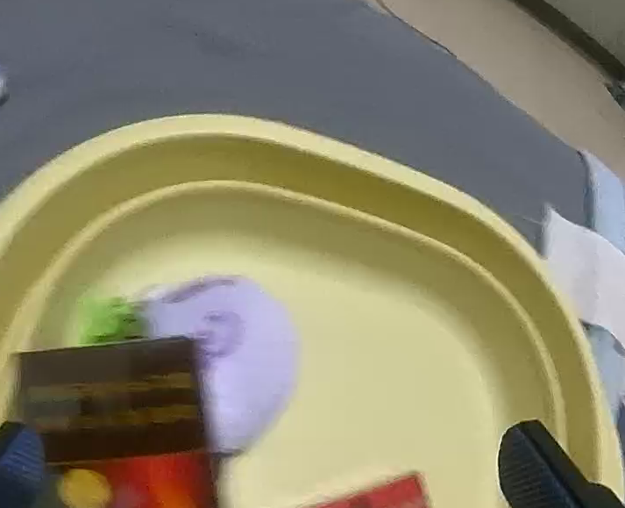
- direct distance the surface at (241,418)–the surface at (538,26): 185.9 centimeters
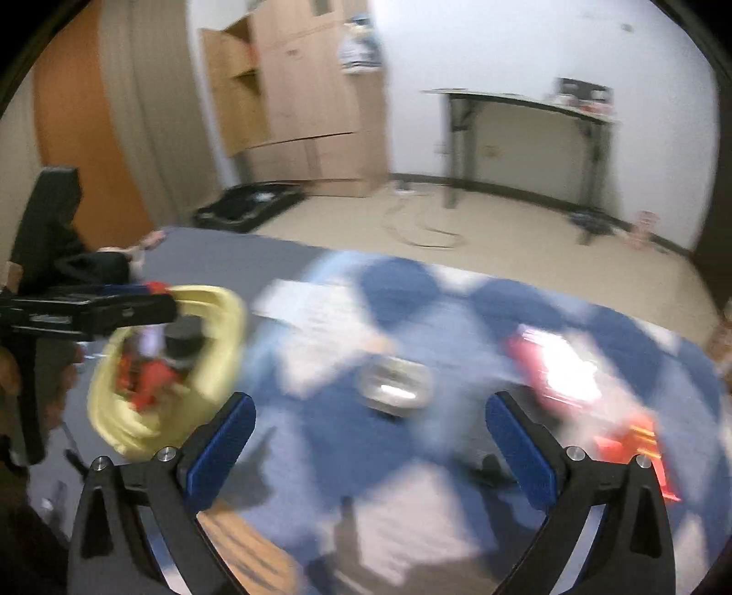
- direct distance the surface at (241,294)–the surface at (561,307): 40.8 centimeters
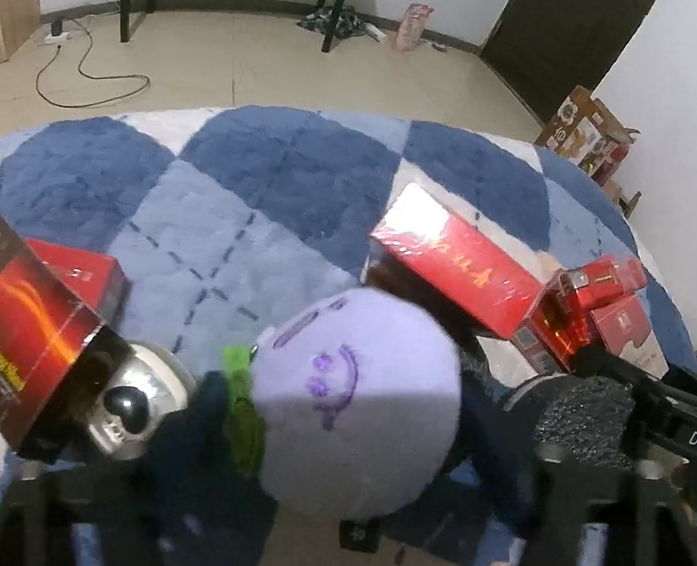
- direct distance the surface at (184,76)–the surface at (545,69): 154.2 centimeters
